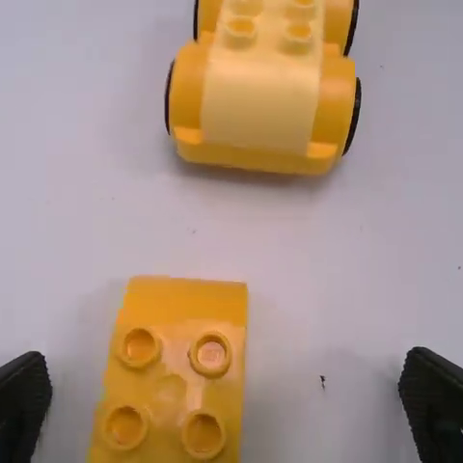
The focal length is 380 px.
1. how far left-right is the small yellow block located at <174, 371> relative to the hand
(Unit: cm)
1.1 to the left
